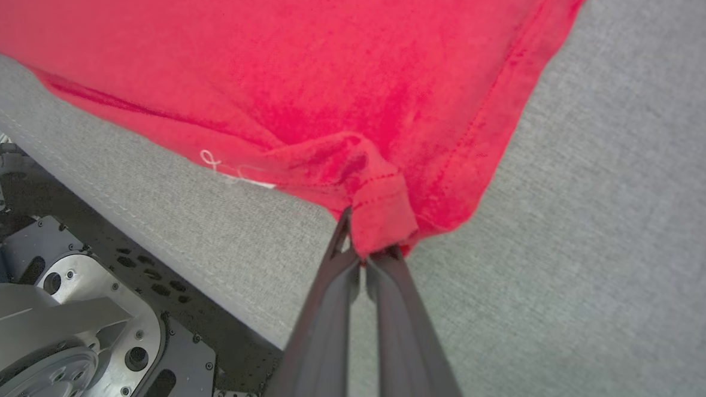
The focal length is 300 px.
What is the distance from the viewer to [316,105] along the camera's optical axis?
0.13m

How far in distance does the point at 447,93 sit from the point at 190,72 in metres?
0.12

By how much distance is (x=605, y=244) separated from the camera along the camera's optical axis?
123mm

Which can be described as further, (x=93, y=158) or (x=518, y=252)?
(x=93, y=158)

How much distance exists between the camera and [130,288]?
0.33 meters

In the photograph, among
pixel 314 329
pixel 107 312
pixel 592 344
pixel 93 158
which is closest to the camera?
pixel 314 329

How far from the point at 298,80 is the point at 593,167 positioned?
5.37 inches

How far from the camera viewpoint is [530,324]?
0.406ft

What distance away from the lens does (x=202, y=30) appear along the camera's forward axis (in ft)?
0.44

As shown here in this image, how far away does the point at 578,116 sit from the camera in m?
0.13

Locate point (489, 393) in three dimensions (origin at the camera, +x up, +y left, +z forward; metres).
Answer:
(-0.084, -0.059, 0.124)

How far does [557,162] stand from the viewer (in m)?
0.13

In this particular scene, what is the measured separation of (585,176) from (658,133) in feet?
0.14

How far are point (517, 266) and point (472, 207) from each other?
32 millimetres

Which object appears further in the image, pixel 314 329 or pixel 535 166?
pixel 535 166

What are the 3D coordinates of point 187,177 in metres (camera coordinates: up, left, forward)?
(0.010, 0.082, 0.145)

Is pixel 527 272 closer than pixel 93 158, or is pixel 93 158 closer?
pixel 527 272

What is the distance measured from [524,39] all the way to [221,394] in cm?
38.6

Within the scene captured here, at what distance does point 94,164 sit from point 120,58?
0.189ft

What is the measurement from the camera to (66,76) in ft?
0.47

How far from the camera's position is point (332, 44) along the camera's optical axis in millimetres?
127

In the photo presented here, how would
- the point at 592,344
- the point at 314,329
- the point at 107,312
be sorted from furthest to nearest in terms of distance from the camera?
the point at 107,312 → the point at 592,344 → the point at 314,329

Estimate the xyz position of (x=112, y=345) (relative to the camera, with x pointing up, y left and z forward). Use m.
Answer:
(-0.163, 0.265, 0.319)
